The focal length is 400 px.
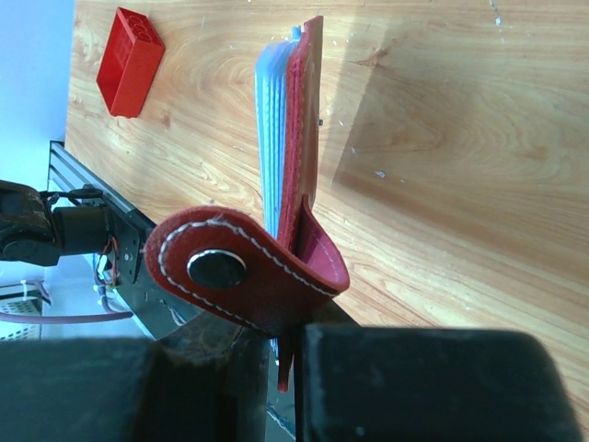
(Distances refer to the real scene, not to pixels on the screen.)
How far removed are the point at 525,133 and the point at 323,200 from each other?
0.429 ft

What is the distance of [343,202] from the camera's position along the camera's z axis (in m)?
0.26

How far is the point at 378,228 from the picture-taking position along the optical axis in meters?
0.25

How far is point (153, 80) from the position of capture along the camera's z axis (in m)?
0.44

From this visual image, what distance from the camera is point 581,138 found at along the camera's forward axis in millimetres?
170

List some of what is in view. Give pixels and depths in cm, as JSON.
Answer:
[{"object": "holder", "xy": [295, 120], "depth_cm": 11.2}]

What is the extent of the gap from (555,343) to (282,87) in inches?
6.76

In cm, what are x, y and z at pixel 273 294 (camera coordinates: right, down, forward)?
(-0.4, 1.3, 7.1)

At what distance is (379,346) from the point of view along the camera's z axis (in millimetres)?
33

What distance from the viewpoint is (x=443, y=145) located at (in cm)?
21.4

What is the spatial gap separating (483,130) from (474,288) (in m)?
0.08

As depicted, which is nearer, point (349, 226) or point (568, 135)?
point (568, 135)

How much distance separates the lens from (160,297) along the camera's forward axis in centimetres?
44.4

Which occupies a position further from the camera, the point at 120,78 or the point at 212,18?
the point at 120,78

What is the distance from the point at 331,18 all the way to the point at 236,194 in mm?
159

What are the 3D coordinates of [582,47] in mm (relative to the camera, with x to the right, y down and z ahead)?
(126, -76, 168)

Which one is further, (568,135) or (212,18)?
(212,18)

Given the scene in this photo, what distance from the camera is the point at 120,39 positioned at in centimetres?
44.1
